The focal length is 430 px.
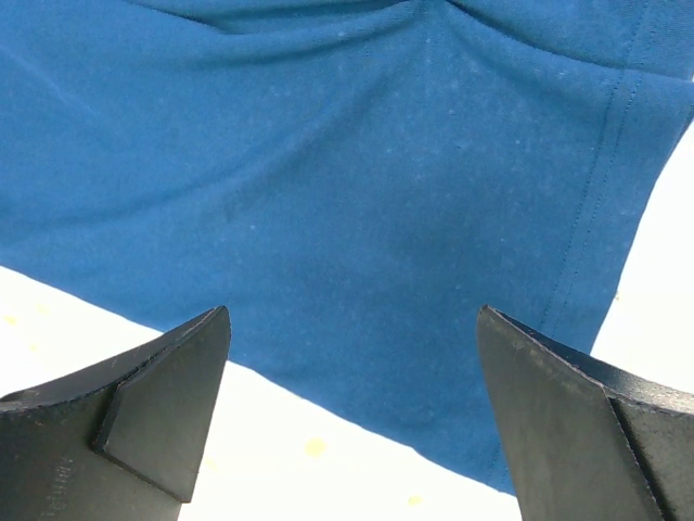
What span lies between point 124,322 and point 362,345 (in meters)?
0.155

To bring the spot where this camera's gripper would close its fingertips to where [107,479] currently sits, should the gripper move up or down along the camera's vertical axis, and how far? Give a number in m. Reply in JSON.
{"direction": "down", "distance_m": 0.021}

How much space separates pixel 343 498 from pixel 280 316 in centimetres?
11.6

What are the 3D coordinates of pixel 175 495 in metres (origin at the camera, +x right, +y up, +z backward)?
(-0.045, -0.057, -0.105)

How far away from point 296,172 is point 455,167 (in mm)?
79

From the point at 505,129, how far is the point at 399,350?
0.386 ft

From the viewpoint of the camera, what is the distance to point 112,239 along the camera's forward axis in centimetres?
25.3

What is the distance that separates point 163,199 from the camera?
23.9cm

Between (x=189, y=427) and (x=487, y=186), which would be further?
(x=487, y=186)

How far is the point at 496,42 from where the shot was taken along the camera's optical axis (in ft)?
0.601

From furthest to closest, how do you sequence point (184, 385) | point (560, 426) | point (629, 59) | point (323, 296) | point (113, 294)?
point (113, 294), point (323, 296), point (629, 59), point (184, 385), point (560, 426)

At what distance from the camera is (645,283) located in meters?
0.189

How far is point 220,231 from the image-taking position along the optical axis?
23.4cm

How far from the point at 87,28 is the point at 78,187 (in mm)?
88

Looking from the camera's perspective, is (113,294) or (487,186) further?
(113,294)

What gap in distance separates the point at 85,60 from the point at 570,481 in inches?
11.52

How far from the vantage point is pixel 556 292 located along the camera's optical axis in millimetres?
197

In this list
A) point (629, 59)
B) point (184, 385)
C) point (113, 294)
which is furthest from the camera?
point (113, 294)

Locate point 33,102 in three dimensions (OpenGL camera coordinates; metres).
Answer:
(-0.191, 0.097, -0.249)

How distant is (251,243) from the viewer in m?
0.231

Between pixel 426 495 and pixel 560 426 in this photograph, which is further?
pixel 426 495

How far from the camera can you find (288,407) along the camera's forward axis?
24.8 cm

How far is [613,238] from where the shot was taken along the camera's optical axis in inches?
7.37

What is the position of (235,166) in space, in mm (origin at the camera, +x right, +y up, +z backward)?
(-63, 53, -225)

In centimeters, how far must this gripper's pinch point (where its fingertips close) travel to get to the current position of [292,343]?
9.7

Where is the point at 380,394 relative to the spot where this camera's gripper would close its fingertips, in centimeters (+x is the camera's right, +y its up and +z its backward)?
(1.4, -5.0, -7.9)

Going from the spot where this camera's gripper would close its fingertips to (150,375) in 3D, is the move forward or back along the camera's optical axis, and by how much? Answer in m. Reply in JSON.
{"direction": "back", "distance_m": 0.057}
